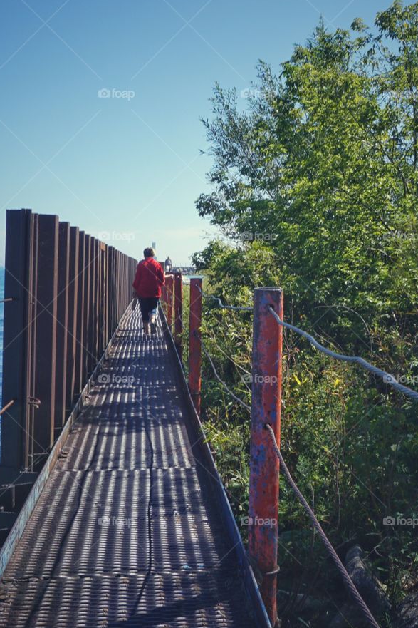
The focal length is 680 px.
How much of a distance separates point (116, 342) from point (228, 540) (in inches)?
428

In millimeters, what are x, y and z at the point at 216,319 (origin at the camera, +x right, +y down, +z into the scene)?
(109, 83, 9480)

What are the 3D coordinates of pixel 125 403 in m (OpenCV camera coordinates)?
(-0.92, 0.99, 7.46)

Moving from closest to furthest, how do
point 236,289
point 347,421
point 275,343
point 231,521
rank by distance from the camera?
1. point 275,343
2. point 231,521
3. point 347,421
4. point 236,289

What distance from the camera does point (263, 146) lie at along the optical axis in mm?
14872

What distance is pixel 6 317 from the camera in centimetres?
497

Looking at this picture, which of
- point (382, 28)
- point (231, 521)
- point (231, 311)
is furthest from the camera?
point (382, 28)

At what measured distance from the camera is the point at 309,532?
5619mm

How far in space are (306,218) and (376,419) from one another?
566 centimetres

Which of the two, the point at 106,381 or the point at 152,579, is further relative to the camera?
the point at 106,381

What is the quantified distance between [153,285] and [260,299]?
414 inches

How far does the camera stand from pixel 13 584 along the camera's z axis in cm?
306

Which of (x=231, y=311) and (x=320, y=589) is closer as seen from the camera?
(x=320, y=589)

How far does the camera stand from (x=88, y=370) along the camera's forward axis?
931cm

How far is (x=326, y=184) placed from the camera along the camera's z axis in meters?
11.0

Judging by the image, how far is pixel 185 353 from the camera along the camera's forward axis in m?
10.0

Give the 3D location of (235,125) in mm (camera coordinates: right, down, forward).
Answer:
(1144, -8193, 29741)

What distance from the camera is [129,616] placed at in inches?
111

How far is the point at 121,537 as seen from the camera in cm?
372

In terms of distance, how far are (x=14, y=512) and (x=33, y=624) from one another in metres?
1.73

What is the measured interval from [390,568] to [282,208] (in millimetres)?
8803

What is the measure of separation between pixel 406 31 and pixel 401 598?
39.4ft
